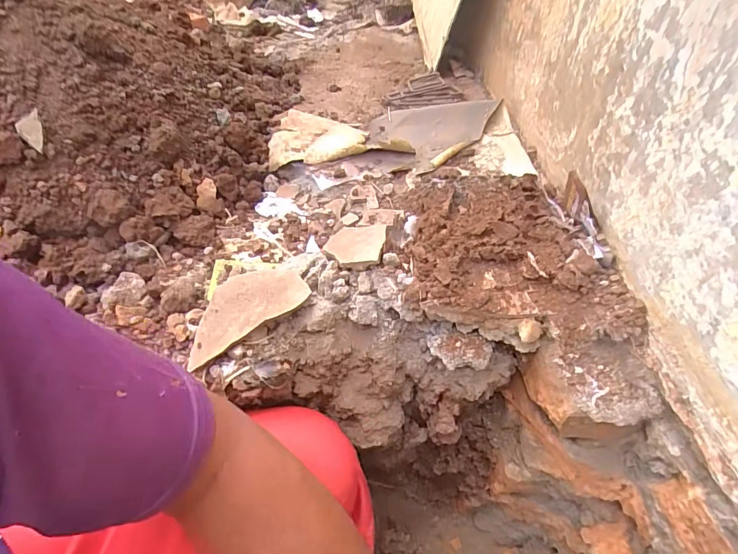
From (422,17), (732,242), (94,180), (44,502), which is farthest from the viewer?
(422,17)

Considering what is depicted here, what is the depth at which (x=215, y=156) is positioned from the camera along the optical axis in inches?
22.67

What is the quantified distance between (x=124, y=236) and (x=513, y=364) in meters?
0.45

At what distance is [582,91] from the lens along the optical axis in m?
0.47

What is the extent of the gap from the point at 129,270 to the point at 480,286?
38.1 cm

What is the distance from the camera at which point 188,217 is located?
0.52 metres

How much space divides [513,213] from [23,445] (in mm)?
452

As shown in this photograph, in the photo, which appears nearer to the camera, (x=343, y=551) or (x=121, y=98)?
(x=343, y=551)

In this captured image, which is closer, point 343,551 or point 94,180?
point 343,551

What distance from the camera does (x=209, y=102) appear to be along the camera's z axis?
0.62 m

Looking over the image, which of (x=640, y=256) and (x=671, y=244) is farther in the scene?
(x=640, y=256)

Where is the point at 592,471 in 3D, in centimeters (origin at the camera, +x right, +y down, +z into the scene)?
(21.4, 18.6, 40.3)

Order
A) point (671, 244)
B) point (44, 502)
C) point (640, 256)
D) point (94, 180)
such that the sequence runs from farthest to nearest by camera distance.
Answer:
point (94, 180) > point (640, 256) > point (671, 244) > point (44, 502)

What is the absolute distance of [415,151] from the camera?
1.976 feet

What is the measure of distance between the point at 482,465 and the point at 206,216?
464 mm

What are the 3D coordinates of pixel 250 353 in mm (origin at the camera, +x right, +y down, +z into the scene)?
(-114, 73, 405)

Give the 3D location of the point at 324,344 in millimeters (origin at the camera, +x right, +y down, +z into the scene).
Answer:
(-44, 68, 425)

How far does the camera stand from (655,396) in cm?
35.6

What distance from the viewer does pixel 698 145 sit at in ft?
1.03

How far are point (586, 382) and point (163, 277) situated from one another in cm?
43.8

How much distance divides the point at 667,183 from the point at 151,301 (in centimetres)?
49.3

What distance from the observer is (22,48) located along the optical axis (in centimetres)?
49.3

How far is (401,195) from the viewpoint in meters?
0.54
